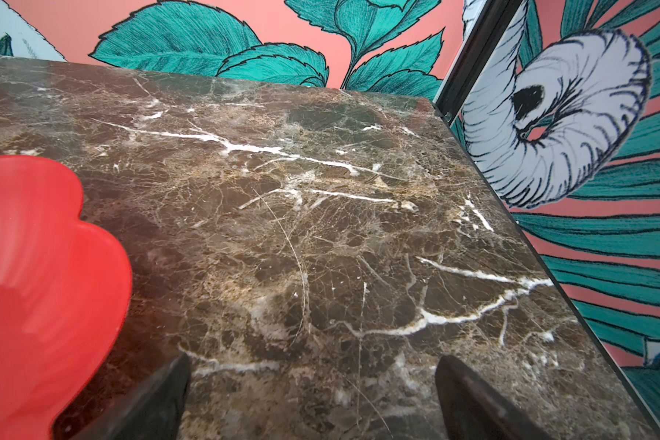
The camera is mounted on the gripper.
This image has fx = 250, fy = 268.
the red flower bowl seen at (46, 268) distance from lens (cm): 14.8
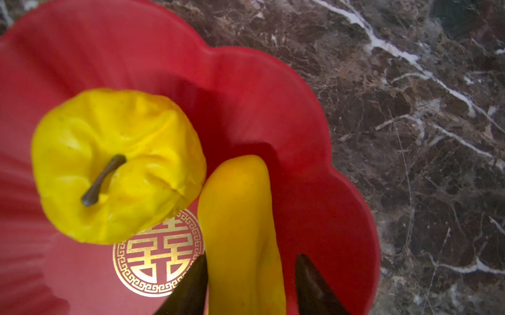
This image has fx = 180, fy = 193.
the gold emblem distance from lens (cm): 12.3
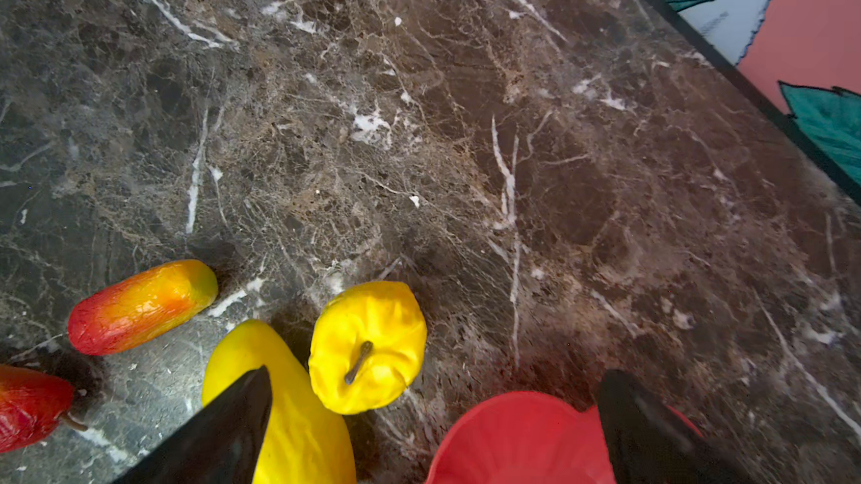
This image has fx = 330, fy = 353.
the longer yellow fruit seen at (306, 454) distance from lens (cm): 17.5
